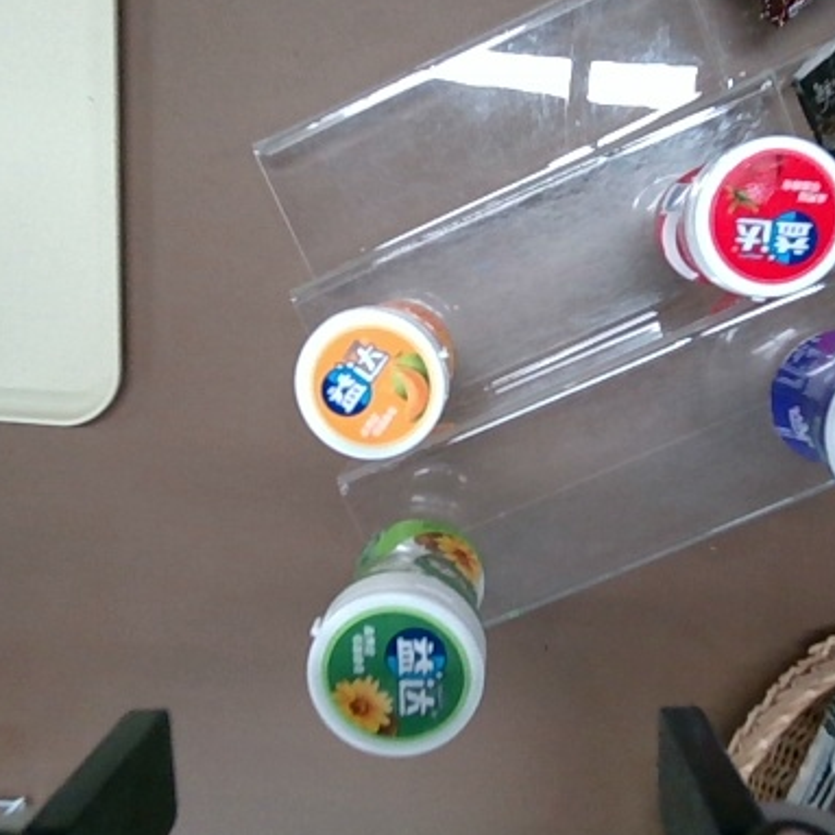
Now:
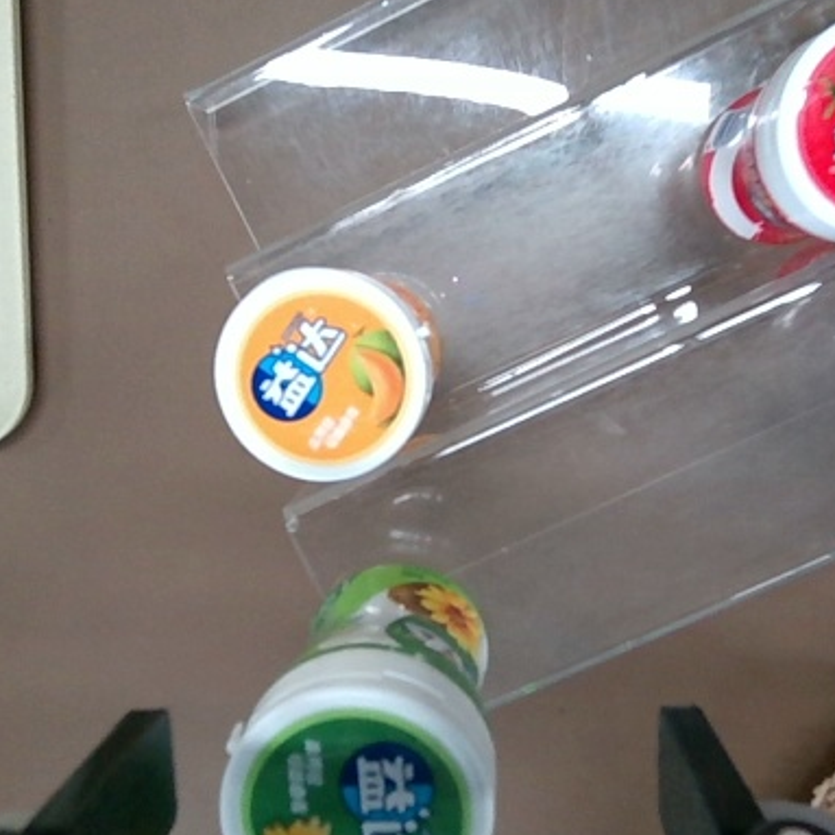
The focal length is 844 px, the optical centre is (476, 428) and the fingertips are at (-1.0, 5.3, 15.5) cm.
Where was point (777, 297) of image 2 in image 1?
[699, 334]
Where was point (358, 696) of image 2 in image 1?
[398, 599]
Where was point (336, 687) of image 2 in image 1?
[384, 593]
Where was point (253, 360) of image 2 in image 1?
[323, 373]
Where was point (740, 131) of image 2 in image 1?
[680, 208]
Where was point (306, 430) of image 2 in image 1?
[359, 423]
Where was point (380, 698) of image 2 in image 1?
[412, 601]
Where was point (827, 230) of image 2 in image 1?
[732, 289]
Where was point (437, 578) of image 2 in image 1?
[448, 530]
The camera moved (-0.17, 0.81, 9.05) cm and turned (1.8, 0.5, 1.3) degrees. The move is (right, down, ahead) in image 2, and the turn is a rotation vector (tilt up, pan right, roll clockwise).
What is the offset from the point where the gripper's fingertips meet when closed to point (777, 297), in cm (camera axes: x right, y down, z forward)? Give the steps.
Same point in image 1: (699, 334)
Lens distortion: small
Corrected for the turn = (699, 334) rotated by (-1.8, -0.5, -1.3) degrees = (689, 356)
Disparity in x = 689 - 777 = -88 px
Pixels from centre = 689 - 476 = 213 px
Depth = (focal length * move right - pixels from centre * move ahead) / disparity = (844 * (-0.17) - 213 * 9.05) / (-88) = (-143.48 - 1927.65) / (-88) = -2071.13 / (-88) = 23.5 cm
Right of the camera = (x - centre x) * depth / focal length = (777 - 476) * 23.5 / 844 = 8.4 cm
Down from the camera = (y - centre y) * depth / focal length = (297 - 428) * 23.5 / 844 = -3.6 cm
Offset = (right, down, depth) - fingertips = (8.4, -3.6, 23.5) - (-1.0, 5.3, 15.5) = (9.4, -8.9, 8.0) cm
Between the fingers? no
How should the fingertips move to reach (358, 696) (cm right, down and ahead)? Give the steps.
Same point in image 1: (398, 599)
Lens distortion: small
Corrected for the turn = (398, 599) rotated by (-1.8, -0.5, -1.3) degrees = (394, 629)
Disparity in y = 629 - 696 = -67 px
Pixels from centre = 629 - 428 = 201 px
Depth = (focal length * move down - pixels from centre * move ahead) / disparity = (844 * 0.81 - 201 * 9.05) / (-67) = (683.64 - 1819.05) / (-67) = -1135.41 / (-67) = 16.9 cm
Right of the camera = (x - centre x) * depth / focal length = (358 - 476) * 16.9 / 844 = -2.4 cm
Down from the camera = (y - centre y) * depth / focal length = (696 - 428) * 16.9 / 844 = 5.4 cm
Offset = (right, down, depth) - fingertips = (-2.4, 5.4, 16.9) - (-1.0, 5.3, 15.5) = (-1.4, 0.1, 1.4) cm
Between the fingers? maybe
